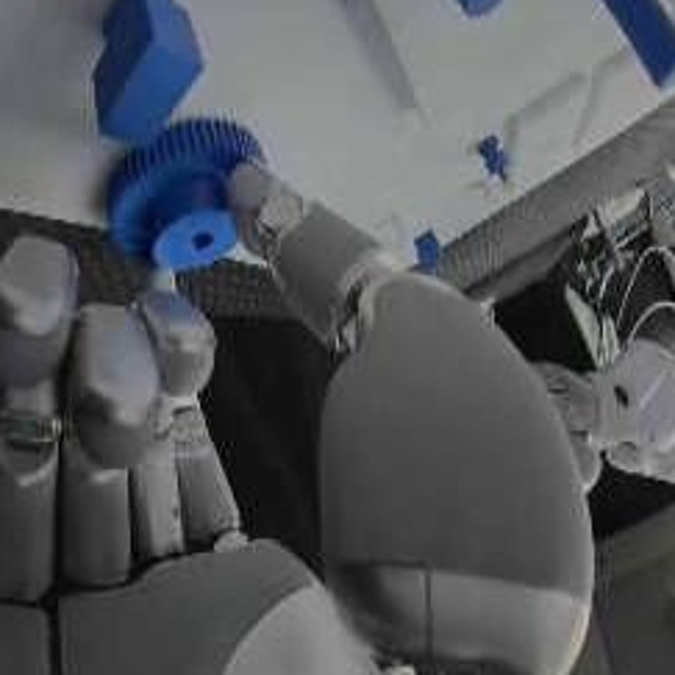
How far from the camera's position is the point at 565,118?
20.4 cm

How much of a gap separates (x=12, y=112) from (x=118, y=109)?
0.04m

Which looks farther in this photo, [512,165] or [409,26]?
[512,165]

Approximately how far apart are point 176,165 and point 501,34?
0.406ft

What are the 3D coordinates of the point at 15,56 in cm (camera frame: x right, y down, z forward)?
(-7.1, -5.4, 5.4)

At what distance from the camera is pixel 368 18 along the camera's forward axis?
98 millimetres

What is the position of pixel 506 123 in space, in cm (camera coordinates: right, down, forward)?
(10.2, -9.6, 19.6)

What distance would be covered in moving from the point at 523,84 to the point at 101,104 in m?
0.19

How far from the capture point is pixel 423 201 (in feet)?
0.82

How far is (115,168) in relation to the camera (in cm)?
10.1

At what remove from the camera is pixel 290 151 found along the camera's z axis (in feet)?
0.46

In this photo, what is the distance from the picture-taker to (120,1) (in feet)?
0.19

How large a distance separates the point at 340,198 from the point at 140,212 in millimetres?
112

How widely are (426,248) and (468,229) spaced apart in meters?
0.09

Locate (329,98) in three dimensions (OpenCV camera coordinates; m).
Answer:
(-0.001, -0.068, 0.124)

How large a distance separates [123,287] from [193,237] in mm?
81

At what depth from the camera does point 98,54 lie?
6.8 cm

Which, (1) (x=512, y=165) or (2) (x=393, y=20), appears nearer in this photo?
(2) (x=393, y=20)

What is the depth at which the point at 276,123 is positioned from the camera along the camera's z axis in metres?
0.12

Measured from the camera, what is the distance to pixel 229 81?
9.7cm
